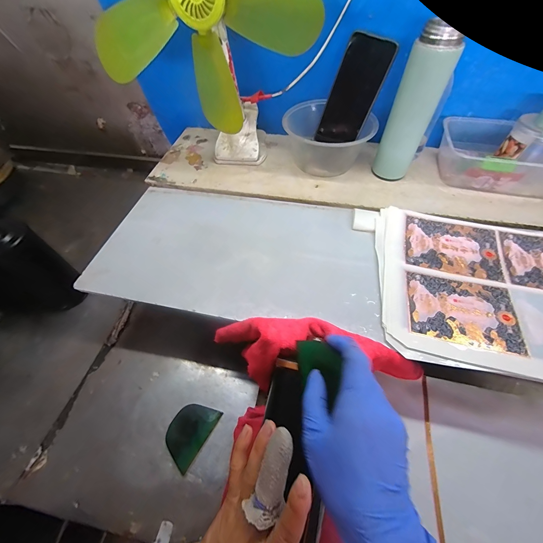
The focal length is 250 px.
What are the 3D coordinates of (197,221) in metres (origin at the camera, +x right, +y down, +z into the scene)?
(-0.129, -0.087, 0.440)

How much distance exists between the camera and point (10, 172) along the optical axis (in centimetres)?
63.1

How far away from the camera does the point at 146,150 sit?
711 millimetres

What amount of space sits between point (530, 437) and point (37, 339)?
0.812 metres

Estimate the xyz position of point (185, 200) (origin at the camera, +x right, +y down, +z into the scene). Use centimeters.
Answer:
(-16.0, -13.3, 47.2)

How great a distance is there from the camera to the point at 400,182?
1.575 ft

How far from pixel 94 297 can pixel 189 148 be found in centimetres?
37.5

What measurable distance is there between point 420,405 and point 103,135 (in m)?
0.964

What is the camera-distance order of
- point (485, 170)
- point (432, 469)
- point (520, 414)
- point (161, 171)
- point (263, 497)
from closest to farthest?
point (263, 497) → point (432, 469) → point (520, 414) → point (485, 170) → point (161, 171)

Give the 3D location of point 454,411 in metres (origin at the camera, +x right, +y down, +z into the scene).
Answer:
(0.276, 0.211, 0.379)

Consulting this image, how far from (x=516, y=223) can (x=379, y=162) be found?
0.807 ft

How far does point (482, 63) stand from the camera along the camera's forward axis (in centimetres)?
42.7

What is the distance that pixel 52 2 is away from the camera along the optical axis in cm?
47.3

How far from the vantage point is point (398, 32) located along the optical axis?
415 mm

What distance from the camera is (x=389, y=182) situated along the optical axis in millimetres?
483

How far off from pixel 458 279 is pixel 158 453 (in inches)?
19.15

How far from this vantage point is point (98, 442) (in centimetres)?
35.8

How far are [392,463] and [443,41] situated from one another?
0.483 meters

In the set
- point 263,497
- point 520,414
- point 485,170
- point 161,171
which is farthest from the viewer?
point 161,171

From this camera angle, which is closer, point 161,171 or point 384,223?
point 384,223

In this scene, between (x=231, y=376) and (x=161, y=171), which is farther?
(x=161, y=171)

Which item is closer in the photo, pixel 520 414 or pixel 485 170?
pixel 520 414

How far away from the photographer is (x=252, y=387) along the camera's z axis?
15.70 inches
